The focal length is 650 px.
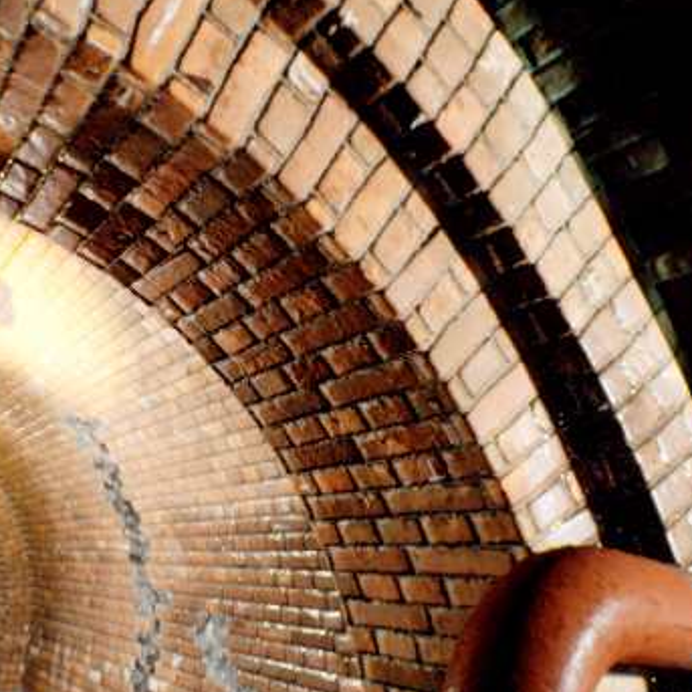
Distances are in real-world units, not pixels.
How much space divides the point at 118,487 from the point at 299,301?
3.49 m

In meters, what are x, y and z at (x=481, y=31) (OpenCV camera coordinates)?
(0.29, -0.72, 1.57)

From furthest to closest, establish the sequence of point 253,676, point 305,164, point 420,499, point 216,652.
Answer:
point 216,652
point 253,676
point 420,499
point 305,164

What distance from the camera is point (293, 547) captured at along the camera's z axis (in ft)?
10.5

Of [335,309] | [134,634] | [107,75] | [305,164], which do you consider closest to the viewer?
[107,75]

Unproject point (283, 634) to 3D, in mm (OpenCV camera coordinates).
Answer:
(-335, 1489, 3271)

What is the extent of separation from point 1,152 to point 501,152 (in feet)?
3.63

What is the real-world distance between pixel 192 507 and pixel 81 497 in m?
1.71

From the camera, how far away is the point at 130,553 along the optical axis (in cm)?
455

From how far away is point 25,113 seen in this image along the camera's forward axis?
1.21 meters

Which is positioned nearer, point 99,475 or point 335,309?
point 335,309

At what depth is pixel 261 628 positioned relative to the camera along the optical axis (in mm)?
3409

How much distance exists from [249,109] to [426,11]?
1.61ft

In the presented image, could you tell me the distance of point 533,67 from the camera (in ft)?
5.70

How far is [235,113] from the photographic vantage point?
122 cm

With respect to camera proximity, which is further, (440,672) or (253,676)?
(253,676)

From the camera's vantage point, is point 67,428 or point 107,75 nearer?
point 107,75

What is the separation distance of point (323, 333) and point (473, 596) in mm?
734

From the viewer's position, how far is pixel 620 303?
1703 millimetres

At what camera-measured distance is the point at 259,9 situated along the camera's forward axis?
1.29 m

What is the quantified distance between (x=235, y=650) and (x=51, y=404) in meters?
2.15

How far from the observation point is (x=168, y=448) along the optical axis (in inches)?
147

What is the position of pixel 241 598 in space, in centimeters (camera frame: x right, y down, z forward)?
(-60, 143, 355)
